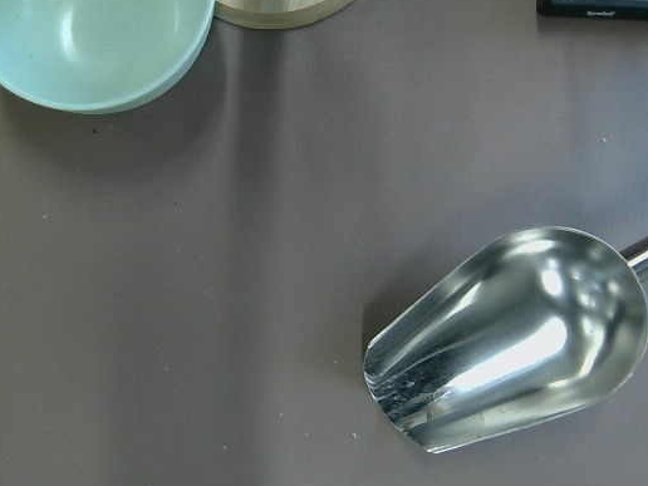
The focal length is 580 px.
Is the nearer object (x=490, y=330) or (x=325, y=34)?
(x=490, y=330)

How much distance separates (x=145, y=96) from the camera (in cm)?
28.9

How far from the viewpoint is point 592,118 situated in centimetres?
35.0

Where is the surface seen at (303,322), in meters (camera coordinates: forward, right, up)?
(0.336, -0.012, -0.046)

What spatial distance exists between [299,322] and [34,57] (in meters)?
0.21

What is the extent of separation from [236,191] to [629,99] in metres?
0.24

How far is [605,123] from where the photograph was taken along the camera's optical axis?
1.147 ft

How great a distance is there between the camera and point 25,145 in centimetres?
33.8

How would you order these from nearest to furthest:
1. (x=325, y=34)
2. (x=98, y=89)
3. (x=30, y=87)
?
(x=30, y=87) → (x=98, y=89) → (x=325, y=34)

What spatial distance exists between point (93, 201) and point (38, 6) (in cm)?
11.5

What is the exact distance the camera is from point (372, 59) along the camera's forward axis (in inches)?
13.70

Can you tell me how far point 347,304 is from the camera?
0.34 metres

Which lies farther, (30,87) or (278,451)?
(278,451)

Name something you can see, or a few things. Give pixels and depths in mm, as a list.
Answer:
- scoop (514, 334): 307 mm
- green bowl (82, 27): 337 mm

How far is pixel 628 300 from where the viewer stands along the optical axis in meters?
0.30

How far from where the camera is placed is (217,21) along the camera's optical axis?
347 millimetres

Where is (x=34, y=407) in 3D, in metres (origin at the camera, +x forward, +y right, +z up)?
(0.328, -0.168, -0.095)

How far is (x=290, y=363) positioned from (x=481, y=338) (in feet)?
0.35
